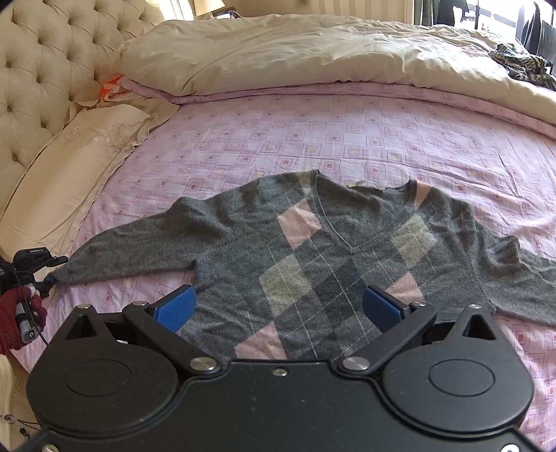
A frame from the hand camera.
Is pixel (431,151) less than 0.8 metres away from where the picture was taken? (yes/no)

Yes

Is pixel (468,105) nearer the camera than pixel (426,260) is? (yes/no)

No

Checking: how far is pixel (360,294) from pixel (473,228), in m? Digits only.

0.204

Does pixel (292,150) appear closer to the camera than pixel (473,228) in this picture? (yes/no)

No

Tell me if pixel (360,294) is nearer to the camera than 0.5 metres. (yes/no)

Yes

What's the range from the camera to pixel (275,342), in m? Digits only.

0.285

